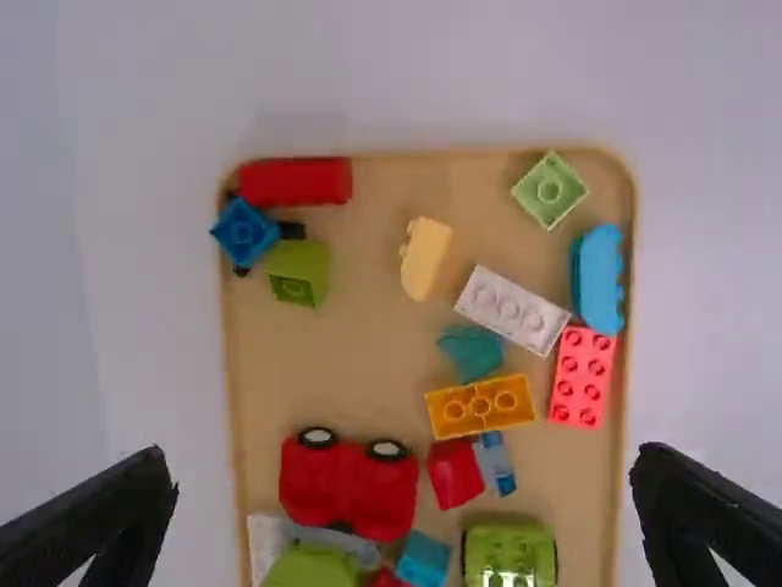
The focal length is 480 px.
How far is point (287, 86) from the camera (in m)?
0.303
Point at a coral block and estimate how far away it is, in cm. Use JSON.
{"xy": [583, 376], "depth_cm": 28.8}
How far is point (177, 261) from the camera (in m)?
0.337
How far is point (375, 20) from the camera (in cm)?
28.7
